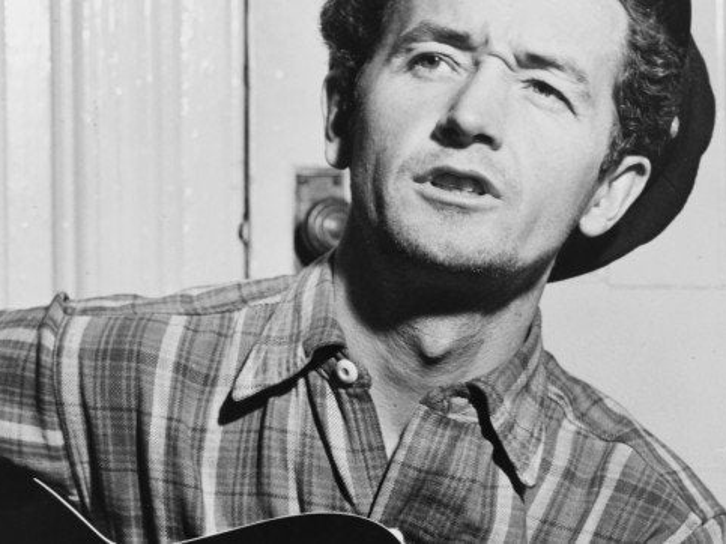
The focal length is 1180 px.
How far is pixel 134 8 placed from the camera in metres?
1.08

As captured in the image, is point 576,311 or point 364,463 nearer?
point 364,463

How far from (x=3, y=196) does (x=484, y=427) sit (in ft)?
1.59

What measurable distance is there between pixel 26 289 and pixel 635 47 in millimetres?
581

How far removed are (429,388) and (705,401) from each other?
0.37m

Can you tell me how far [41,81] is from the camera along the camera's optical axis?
1073mm

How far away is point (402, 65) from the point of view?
937 mm

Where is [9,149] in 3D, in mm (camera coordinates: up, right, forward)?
(111, -321, 1071)

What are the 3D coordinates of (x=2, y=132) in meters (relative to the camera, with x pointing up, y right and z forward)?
(0.13, -0.33, 1.07)

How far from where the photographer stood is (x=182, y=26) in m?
1.10

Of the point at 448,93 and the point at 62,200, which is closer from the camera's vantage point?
the point at 448,93

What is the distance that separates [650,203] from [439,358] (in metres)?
0.34

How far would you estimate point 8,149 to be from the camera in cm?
107

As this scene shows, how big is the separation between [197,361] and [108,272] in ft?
0.60

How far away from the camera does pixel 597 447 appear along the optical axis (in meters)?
0.96

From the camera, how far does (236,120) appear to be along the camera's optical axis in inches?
43.9

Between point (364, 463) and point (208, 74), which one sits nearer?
point (364, 463)

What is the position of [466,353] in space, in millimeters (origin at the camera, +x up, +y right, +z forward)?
(-67, 85, 967)

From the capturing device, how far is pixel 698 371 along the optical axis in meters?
1.19

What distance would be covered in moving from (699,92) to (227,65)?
469 millimetres

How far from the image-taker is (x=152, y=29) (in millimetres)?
1086
